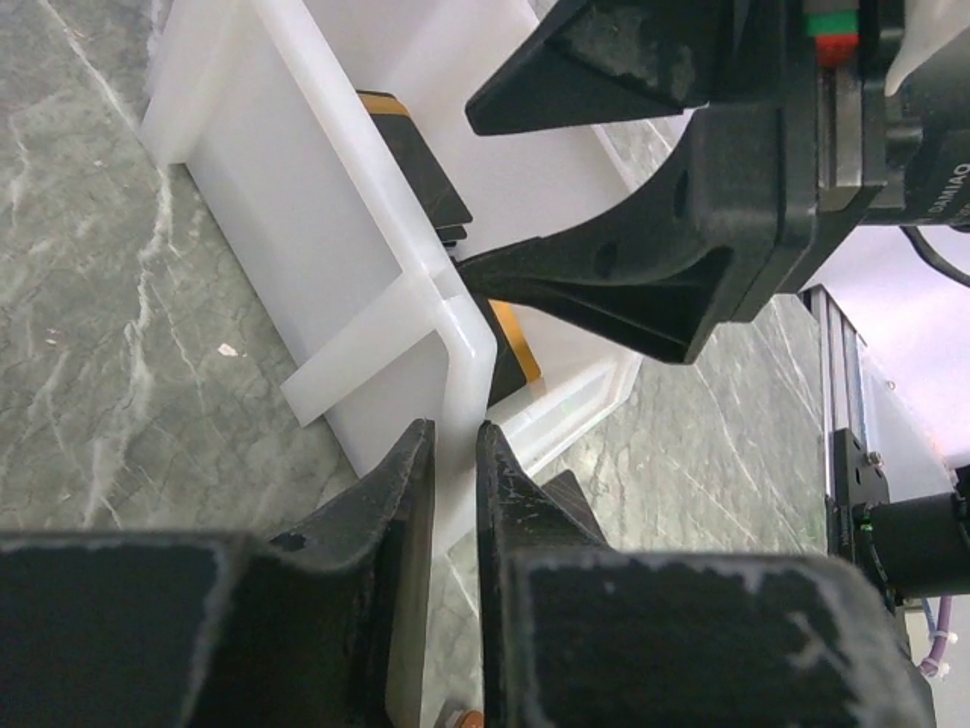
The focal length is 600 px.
- Side offset from my fingertips to the white plastic tray located at (x=385, y=334), in cm?
- 2.5 cm left
- Ignoring left-right and up-down, how far ahead of the fingers along the tool axis is the white plastic tray located at (x=385, y=334), in cm?
- About 1.7 cm
